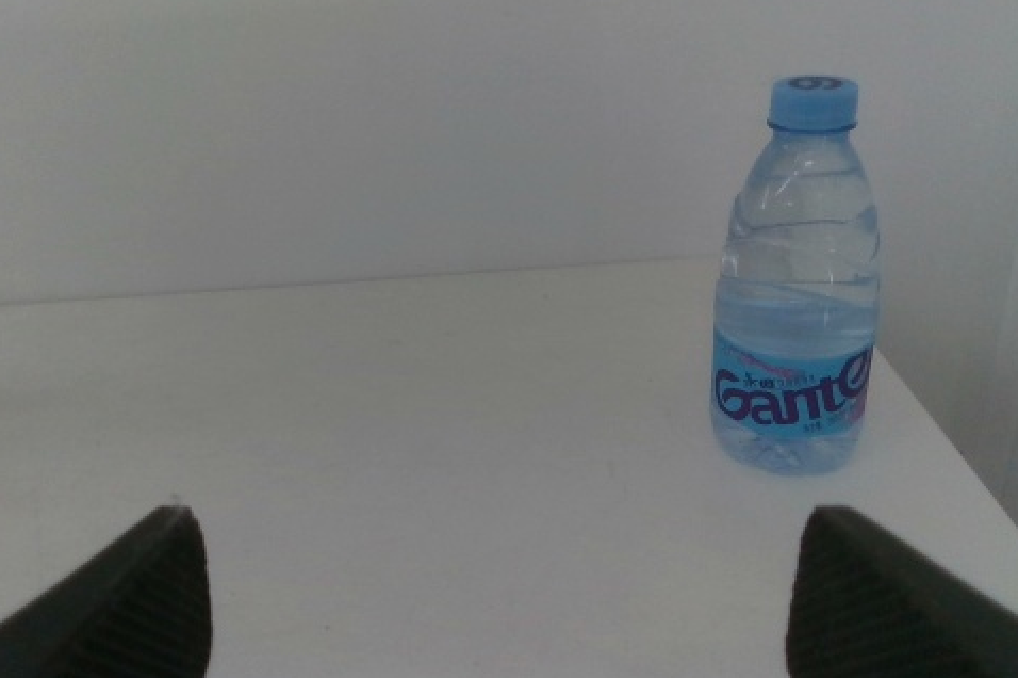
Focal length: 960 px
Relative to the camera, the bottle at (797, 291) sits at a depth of 377 mm.
